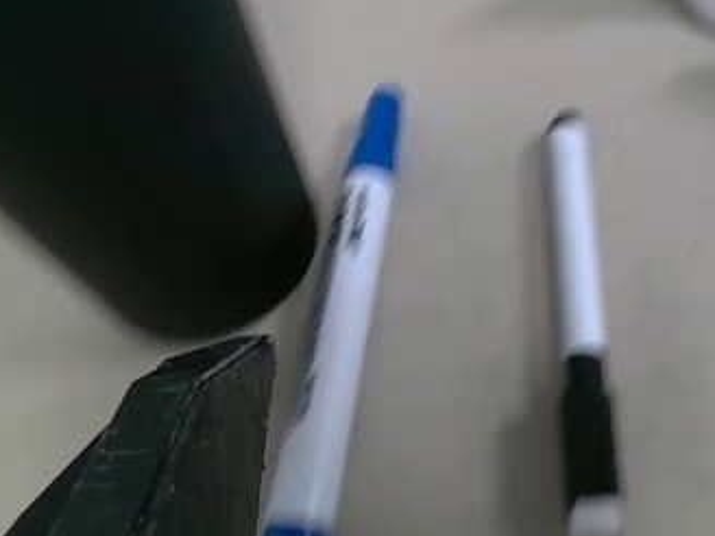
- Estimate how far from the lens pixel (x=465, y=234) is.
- 19.0 centimetres
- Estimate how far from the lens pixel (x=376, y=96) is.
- 20.0 centimetres
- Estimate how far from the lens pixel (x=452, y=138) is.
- 20.5 centimetres
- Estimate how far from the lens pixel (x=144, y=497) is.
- 6.8 centimetres
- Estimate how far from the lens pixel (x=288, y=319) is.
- 19.1 centimetres
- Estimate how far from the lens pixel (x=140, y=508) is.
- 6.7 centimetres
